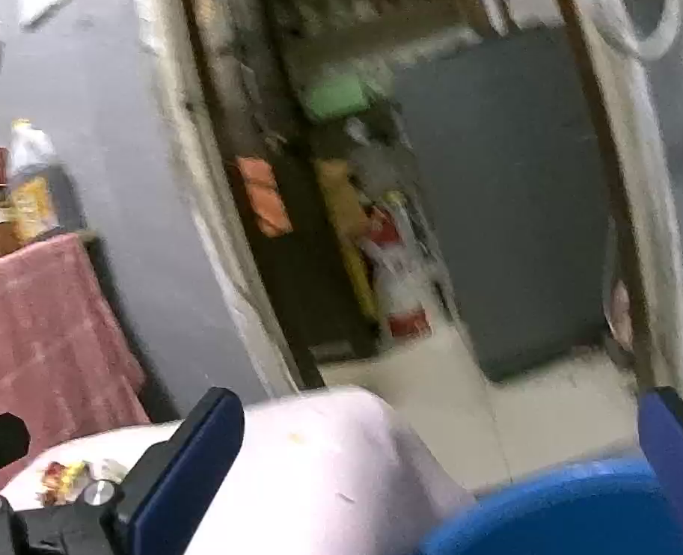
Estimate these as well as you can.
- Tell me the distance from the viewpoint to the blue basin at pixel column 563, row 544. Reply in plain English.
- Roughly 30 cm from the viewpoint.
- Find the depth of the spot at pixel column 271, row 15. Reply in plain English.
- 148 cm, roughly.
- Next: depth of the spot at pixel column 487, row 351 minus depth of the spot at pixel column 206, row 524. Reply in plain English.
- The spot at pixel column 487, row 351 is farther by 89 cm.
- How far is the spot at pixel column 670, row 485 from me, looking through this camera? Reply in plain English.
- 7 cm or so.
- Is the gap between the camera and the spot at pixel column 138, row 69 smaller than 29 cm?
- No.
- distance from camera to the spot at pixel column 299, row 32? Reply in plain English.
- Approximately 181 cm.
